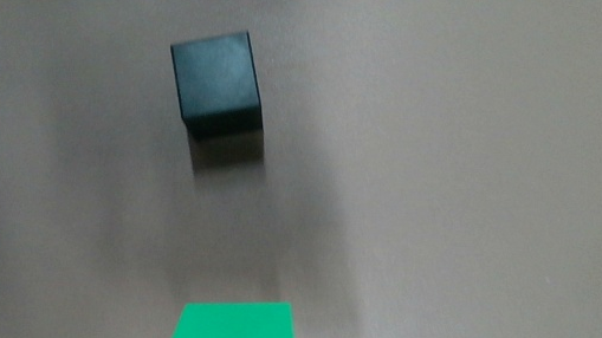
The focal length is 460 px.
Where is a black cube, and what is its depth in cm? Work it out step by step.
Pixel: (214, 71)
Edges: (209, 38), (225, 134)
Apparent span = sqrt((225 - 209)^2 + (134 - 38)^2) = 97 px
Actual span ≈ 4.3 cm
Distance = focal length * actual span / apparent span = 460 * 4.3 / 97 = 20.4 cm
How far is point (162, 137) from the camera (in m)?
0.23
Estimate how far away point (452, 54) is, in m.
0.23
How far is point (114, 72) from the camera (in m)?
0.23
